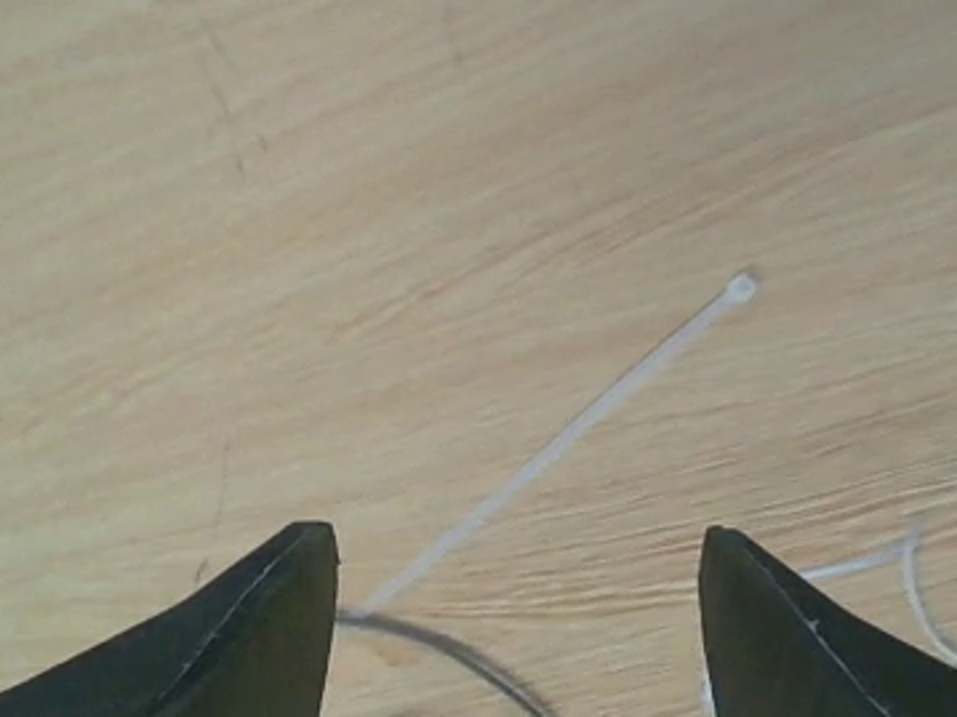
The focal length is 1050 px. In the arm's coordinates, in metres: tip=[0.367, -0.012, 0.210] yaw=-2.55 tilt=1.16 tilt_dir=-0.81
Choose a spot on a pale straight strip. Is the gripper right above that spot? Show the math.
Pale straight strip: pixel (739, 291)
Spot straight below the gripper: (760, 629)
Offset right in the image ≈ 0.001 m
Offset up in the image ≈ 0.109 m
Image right, in the arm's axes = (cos(yaw), sin(yaw)) = (cos(-2.55), sin(-2.55)) = (-0.830, -0.558)
Image up, in the arm's axes = (-sin(yaw), cos(yaw)) = (0.558, -0.830)
Move = offset right × image right + offset up × image up = 0.001 × (-0.830, -0.558) + 0.109 × (0.558, -0.830) = (0.060, -0.091) m
Target = tip + move = (0.367, -0.012) + (0.060, -0.091) = (0.427, -0.103) m
Distance to move = √(0.060² + (-0.091)²) = 0.109 m
Lined up (within 0.02 m)? 0.109 ≥ 0.02, so no
